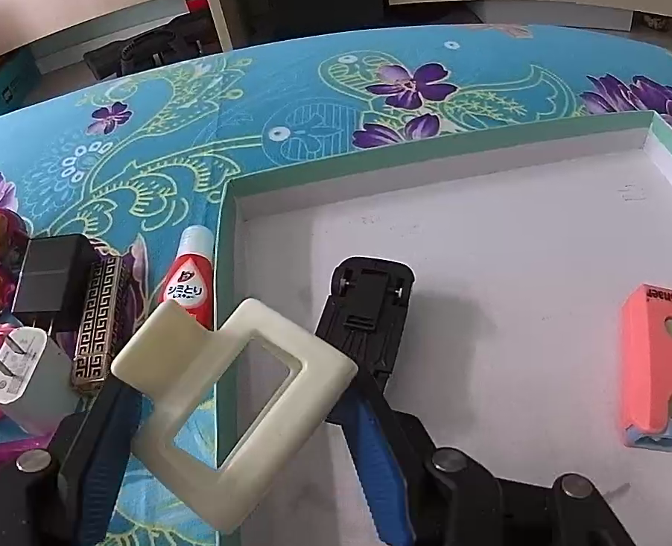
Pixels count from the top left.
point <325, 98> depth estimate - 31.9 cm.
farthest of point <33, 346> and point <407, 435> - Point <33, 346>.
viewer distance to point <92, 486> - 6.6 cm.
